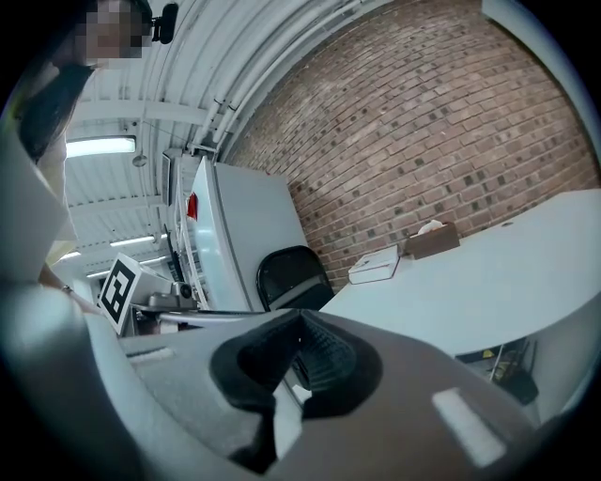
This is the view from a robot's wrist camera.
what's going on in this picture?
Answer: it's a fisheye view from a gripper in an indoor workspace, with a white table by a brick wall, a black chair, a tall white cabinet and a person partly visible at the upper left.
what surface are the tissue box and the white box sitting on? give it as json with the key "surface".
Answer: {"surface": "white table"}
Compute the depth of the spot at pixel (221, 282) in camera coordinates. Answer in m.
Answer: 0.600 m
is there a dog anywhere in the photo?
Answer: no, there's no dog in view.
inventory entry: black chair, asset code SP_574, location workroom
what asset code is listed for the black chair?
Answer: the asset code listed for the black chair is SP_574.
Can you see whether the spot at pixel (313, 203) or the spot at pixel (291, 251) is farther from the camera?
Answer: the spot at pixel (313, 203)
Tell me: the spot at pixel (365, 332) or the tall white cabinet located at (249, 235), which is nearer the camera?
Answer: the spot at pixel (365, 332)
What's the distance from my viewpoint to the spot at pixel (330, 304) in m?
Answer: 0.458 m
